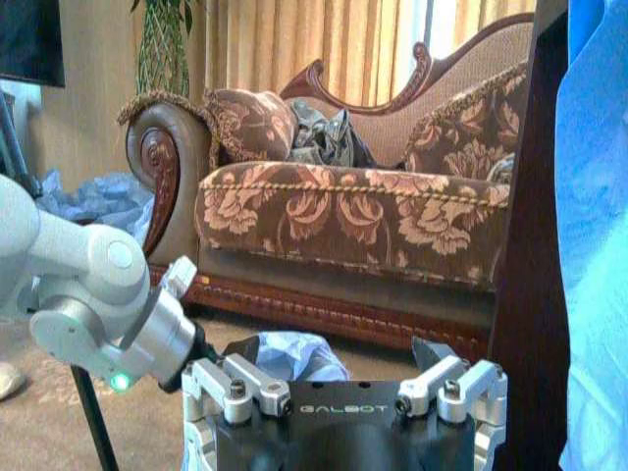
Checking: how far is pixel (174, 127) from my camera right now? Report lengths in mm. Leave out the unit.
1096
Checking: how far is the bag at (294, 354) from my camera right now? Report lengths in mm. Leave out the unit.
523
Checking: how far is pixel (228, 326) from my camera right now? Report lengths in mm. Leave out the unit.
1188
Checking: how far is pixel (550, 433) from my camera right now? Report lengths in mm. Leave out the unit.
576
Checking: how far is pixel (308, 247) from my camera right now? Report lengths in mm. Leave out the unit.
943
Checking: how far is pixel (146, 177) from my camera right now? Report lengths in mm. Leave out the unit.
1132
